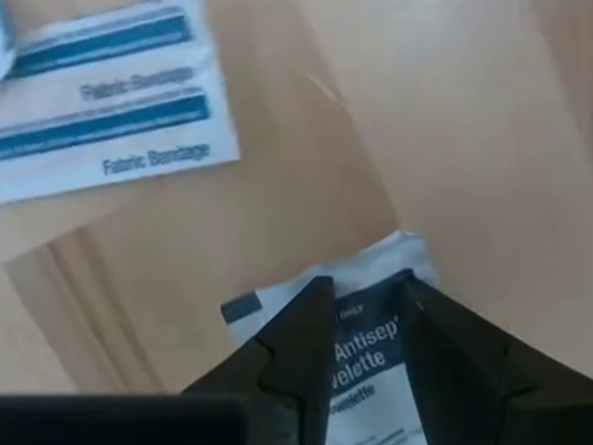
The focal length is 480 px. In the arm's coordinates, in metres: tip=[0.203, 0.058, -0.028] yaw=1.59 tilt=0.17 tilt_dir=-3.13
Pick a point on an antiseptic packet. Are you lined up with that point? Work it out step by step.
Antiseptic packet: at (358, 375)
Where the gripper would land: (369, 293)
Gap right in the image ≈ -0.003 m
Gap up in the image ≈ -0.012 m
Image right, in the arm's axes = (cos(yaw), sin(yaw)) = (cos(1.59), sin(1.59)) = (-0.019, 1.000)
Image up, in the arm's axes = (-sin(yaw), cos(yaw)) = (-1.000, -0.019)
Move = gap right × image right + gap up × image up = -0.003 × (-0.019, 1.000) + (-0.012) × (-1.000, -0.019) = (0.012, -0.003) m
New position = tip + move = (0.203, 0.058) + (0.012, -0.003) = (0.215, 0.055) m
Distance to move = √(0.012² + (-0.003)²) = 0.012 m
Lined up (within 0.02 m)? 0.012 < 0.02, so yes
